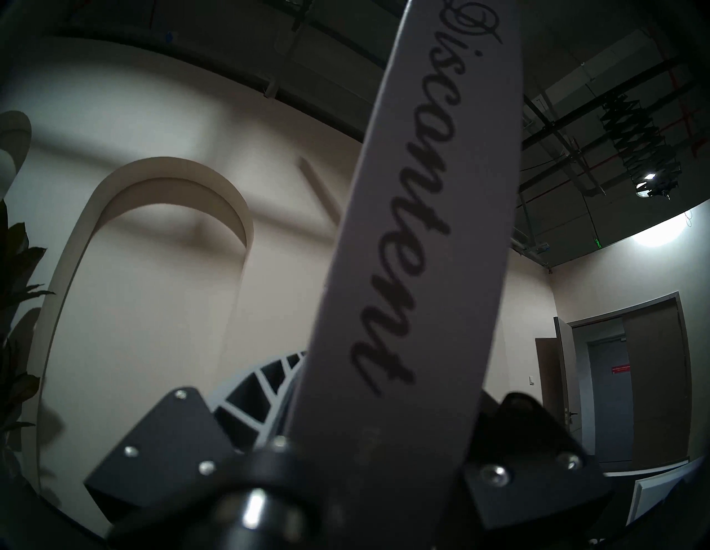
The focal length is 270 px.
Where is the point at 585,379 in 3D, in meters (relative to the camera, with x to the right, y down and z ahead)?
(4.221, 1.850, 4.177)

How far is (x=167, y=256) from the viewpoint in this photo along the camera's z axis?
51.60 inches

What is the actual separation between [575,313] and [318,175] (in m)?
3.65

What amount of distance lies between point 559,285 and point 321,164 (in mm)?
3638

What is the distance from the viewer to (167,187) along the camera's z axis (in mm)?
1413

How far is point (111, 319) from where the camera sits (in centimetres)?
108.7

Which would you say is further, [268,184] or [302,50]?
[302,50]

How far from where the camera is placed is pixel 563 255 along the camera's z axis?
4.75m

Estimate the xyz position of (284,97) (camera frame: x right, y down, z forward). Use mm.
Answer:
(-494, -1333, 1876)

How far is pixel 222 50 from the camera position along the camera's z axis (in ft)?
9.27

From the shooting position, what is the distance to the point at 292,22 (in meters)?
2.59

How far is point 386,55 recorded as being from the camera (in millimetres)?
2937

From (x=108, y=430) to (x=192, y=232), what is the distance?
1046mm

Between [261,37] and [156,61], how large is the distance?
1963mm

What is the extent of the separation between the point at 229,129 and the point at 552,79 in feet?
13.54

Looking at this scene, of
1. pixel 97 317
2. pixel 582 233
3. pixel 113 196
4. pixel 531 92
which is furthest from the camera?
pixel 582 233

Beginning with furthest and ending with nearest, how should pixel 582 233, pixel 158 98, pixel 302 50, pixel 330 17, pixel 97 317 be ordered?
pixel 582 233 > pixel 302 50 > pixel 330 17 > pixel 158 98 > pixel 97 317

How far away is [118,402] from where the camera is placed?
3.267ft

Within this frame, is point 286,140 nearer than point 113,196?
No

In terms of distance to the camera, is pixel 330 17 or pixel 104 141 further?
pixel 330 17

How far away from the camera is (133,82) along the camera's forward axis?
1275 mm

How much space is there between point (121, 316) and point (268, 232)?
818 millimetres

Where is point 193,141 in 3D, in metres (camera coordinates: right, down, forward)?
(-0.879, -0.756, 1.380)
